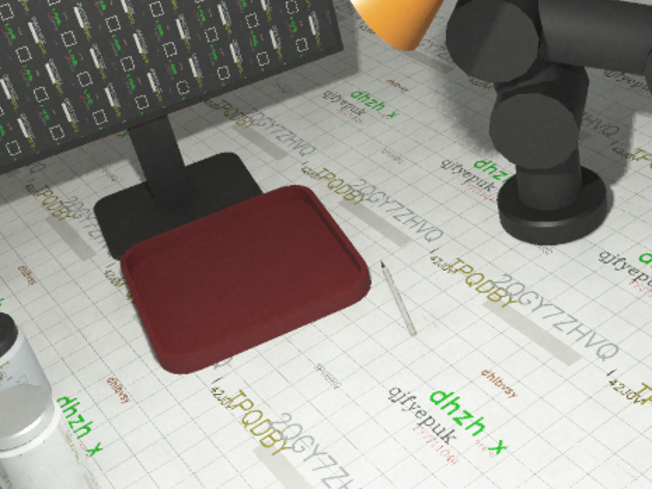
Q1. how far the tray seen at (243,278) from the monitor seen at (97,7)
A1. It comes to 0.38 meters.

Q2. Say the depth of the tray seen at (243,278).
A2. About 1.40 meters.

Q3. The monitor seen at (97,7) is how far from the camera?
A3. Depth: 1.38 meters.

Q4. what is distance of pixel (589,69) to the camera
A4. 1.63 meters.

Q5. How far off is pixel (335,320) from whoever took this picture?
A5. Maybe 1.30 meters.

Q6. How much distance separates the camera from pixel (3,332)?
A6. I'd estimate 1.23 meters.

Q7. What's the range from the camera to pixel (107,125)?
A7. 1.47 meters, roughly.

